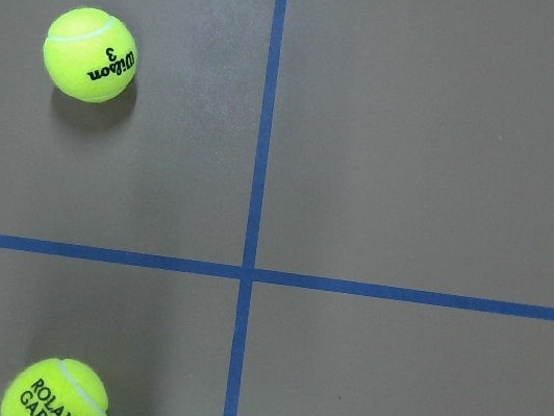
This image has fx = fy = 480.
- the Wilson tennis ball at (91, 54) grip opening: 68mm
